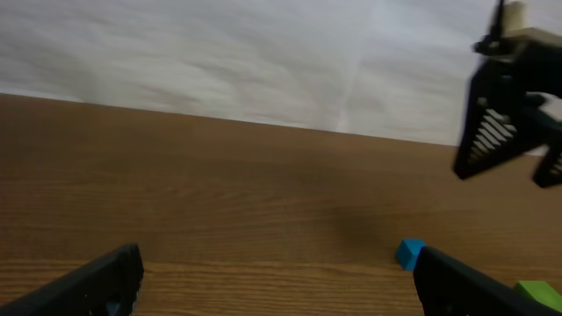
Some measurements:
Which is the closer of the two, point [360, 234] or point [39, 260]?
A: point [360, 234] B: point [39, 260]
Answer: B
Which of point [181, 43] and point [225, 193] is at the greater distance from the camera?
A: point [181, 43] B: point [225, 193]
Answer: A
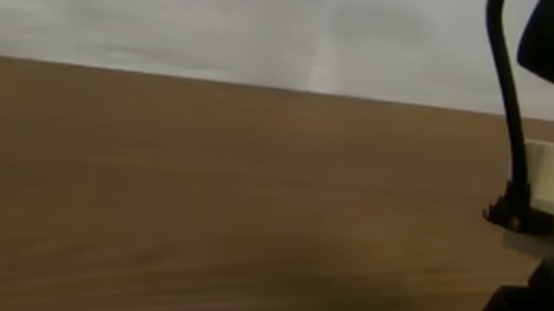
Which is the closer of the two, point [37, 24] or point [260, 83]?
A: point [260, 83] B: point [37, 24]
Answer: B
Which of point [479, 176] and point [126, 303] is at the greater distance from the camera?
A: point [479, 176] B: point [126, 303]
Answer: A
